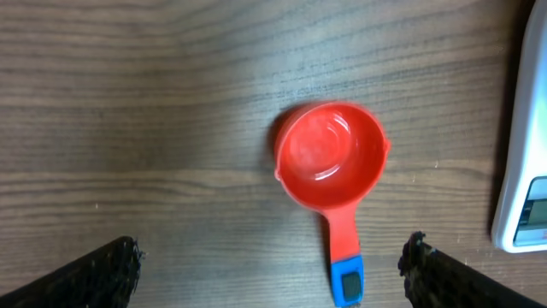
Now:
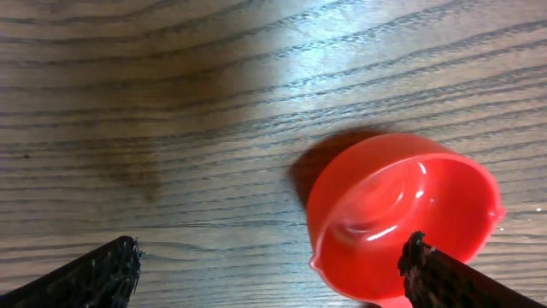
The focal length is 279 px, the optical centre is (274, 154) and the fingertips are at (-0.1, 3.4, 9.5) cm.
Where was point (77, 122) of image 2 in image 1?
[134, 95]
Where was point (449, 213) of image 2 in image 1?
[365, 154]
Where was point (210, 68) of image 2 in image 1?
[217, 65]
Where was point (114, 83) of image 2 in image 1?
[159, 72]
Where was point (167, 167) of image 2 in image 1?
[186, 126]
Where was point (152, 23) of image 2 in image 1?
[186, 38]
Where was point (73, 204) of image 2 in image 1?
[125, 150]
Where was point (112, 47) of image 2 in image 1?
[161, 51]
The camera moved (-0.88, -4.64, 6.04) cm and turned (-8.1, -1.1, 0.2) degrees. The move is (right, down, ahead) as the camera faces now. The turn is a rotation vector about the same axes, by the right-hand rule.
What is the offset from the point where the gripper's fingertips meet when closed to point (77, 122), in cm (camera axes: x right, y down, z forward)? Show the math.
Same point in image 1: (134, 95)
Lens distortion: small
Corrected for the turn = (134, 95) rotated by (8.1, 1.1, -0.2) degrees = (135, 54)
Parallax in y = 54 - 122 = -68 px
Pixels from centre = 54 - 154 = -100 px
Depth = (focal length * move down - pixels from centre * move ahead) / parallax = (279 * (-4.64) - (-100) * 6.04) / (-68) = (-1294.56 - (-604)) / (-68) = -690.56 / (-68) = 10.2 cm
Right of the camera = (x - centre x) * depth / focal length = (77 - 274) * 10.2 / 279 = -7.2 cm
Down from the camera = (y - centre y) * depth / focal length = (122 - 154) * 10.2 / 279 = -1.2 cm
From the fingertips = (right, down, depth) - fingertips = (-7.2, -1.2, 10.2) - (-0.1, 3.4, 9.5) = (-7.1, -4.6, 0.7) cm
Between the fingers? no
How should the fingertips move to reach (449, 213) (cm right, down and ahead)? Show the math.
Same point in image 1: (365, 154)
Lens distortion: small
Corrected for the turn = (365, 154) rotated by (8.1, 1.1, -0.2) degrees = (372, 114)
Parallax in y = 114 - 213 = -99 px
Pixels from centre = 114 - 154 = -40 px
Depth = (focal length * move down - pixels from centre * move ahead) / parallax = (279 * (-4.64) - (-40) * 6.04) / (-99) = (-1294.56 - (-241.6)) / (-99) = -1052.96 / (-99) = 10.6 cm
Right of the camera = (x - centre x) * depth / focal length = (449 - 274) * 10.6 / 279 = 6.6 cm
Down from the camera = (y - centre y) * depth / focal length = (213 - 154) * 10.6 / 279 = 2.2 cm
From the fingertips = (right, down, depth) - fingertips = (6.6, 2.2, 10.6) - (-0.1, 3.4, 9.5) = (6.7, -1.2, 1.1) cm
Between the fingers? no
